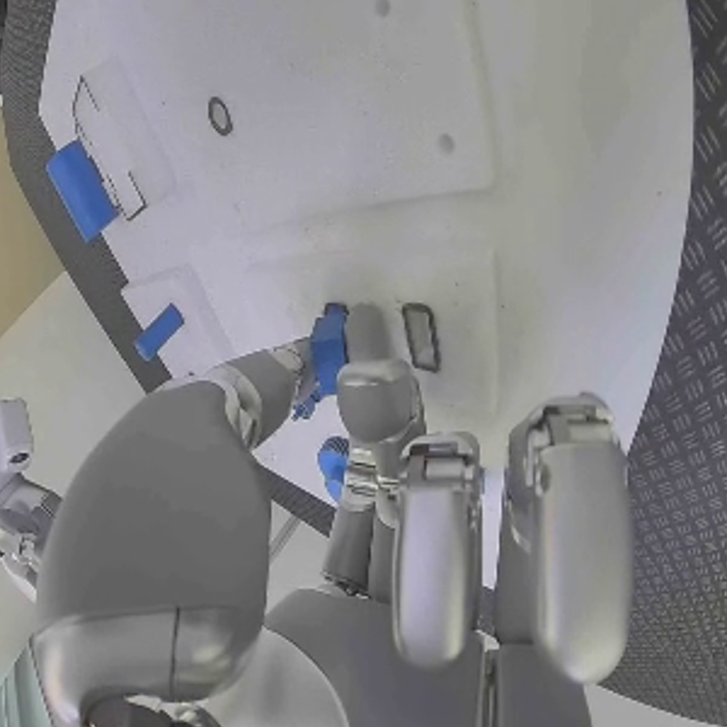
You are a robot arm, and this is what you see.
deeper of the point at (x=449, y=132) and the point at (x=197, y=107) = point at (x=197, y=107)
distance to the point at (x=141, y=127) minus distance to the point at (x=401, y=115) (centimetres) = 5
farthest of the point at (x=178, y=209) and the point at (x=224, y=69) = point at (x=178, y=209)
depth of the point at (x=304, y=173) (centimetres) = 10
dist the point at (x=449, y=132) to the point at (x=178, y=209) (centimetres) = 15
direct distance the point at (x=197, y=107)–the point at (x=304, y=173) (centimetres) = 5
